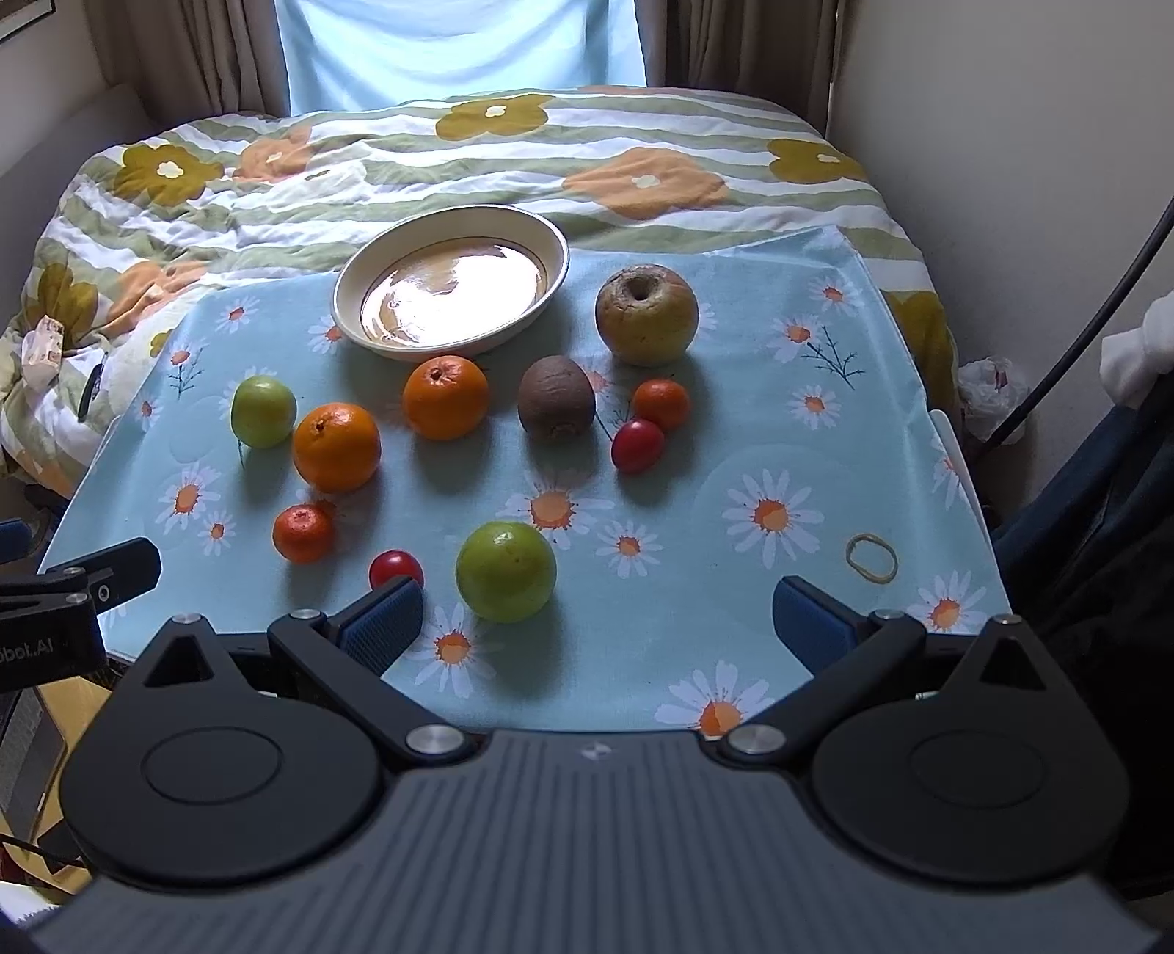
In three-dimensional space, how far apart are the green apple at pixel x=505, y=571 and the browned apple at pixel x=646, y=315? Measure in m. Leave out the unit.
0.188
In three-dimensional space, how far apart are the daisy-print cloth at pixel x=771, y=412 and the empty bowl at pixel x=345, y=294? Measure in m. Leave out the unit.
0.354
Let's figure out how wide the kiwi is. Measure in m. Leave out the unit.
0.049
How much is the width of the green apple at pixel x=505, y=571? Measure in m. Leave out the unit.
0.052
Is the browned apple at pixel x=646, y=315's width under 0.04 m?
No
